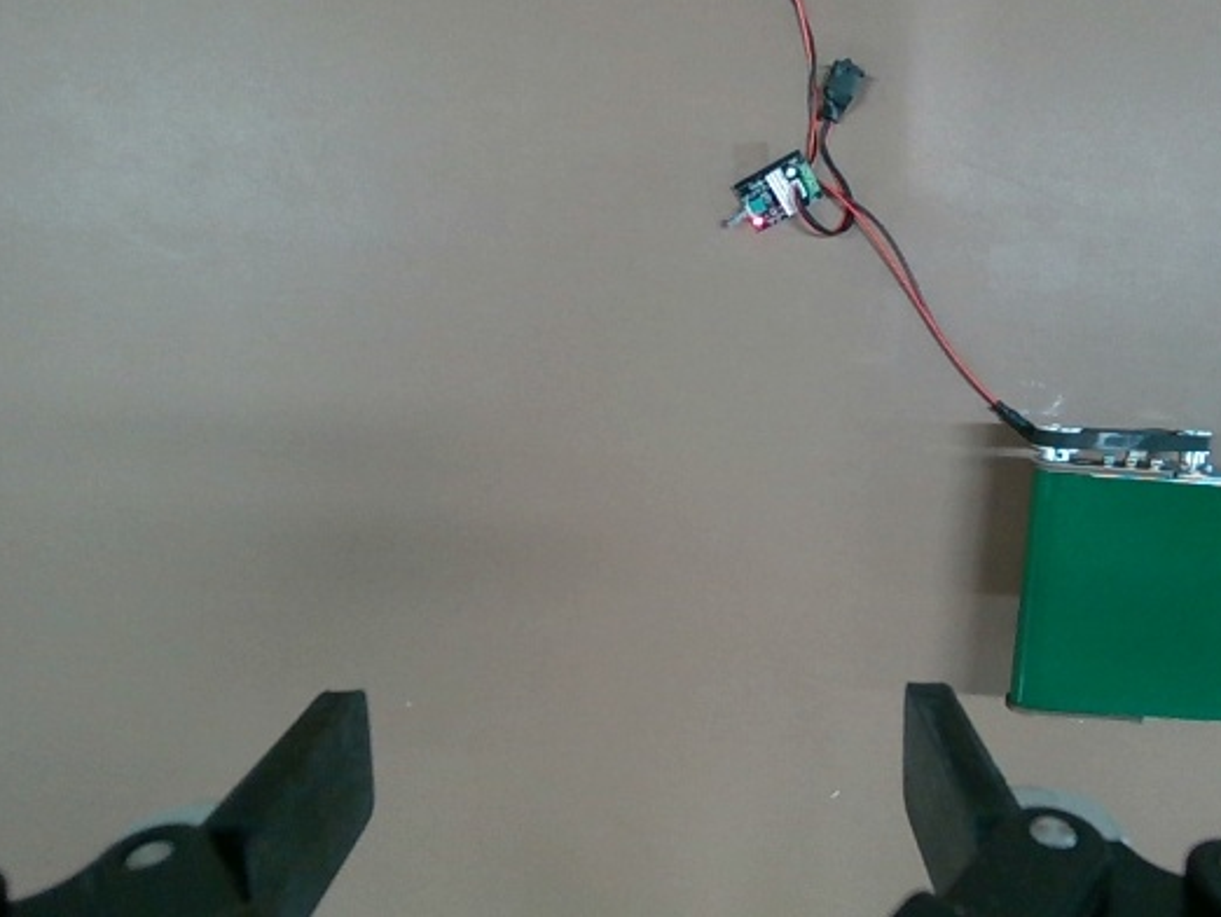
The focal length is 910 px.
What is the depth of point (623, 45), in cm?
59.2
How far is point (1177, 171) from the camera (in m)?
0.597
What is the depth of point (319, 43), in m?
0.592
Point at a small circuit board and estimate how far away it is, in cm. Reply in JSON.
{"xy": [773, 192], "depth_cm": 59.0}
